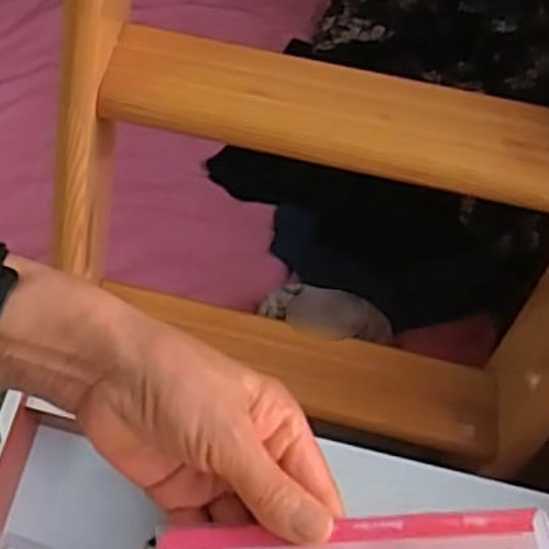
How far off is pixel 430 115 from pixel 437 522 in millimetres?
267

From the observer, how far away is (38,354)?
34.1 cm

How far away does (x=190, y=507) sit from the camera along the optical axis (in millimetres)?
365

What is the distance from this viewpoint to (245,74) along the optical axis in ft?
1.705

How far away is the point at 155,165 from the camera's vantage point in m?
1.013

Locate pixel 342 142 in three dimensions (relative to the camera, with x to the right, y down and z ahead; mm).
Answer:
(43, -85, 515)

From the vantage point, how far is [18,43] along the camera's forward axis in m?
1.039

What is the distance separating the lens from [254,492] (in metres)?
0.344

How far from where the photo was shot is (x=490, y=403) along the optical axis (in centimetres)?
71.7

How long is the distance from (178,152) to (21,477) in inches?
18.87

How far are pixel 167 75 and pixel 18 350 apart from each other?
0.243m

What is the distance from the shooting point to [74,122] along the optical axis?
494 millimetres

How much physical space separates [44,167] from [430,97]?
2.061 feet

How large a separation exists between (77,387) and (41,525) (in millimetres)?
382

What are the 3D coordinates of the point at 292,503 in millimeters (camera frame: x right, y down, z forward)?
(6, 92, 349)

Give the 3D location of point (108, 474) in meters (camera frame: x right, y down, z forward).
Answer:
(-0.143, 0.168, 0.699)

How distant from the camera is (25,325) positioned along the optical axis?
336mm

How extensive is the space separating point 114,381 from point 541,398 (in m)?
0.422
